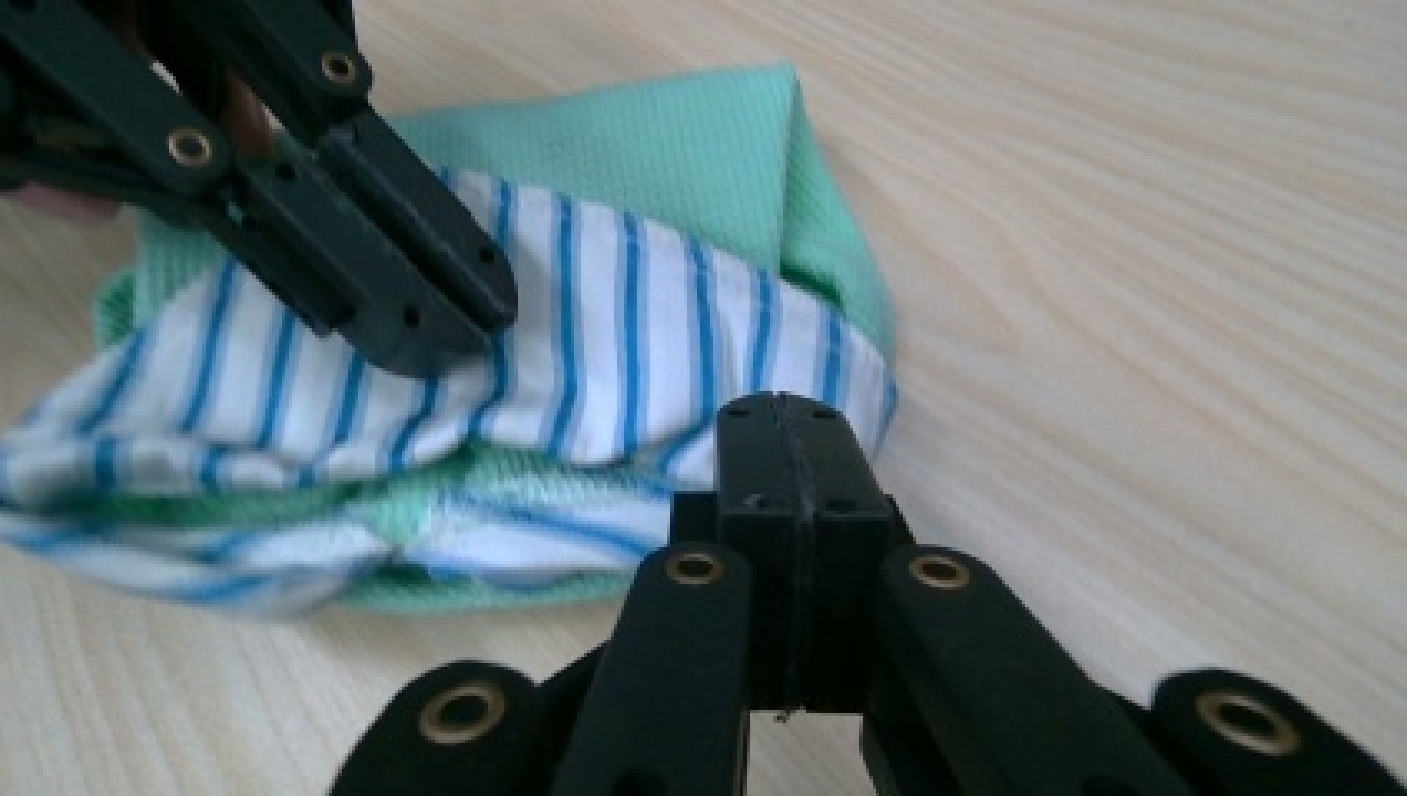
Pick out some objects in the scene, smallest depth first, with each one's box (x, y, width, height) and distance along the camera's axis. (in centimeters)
- blue white striped cloth: [0, 172, 896, 442], 13.5 cm
- green cloth: [96, 66, 797, 544], 16.2 cm

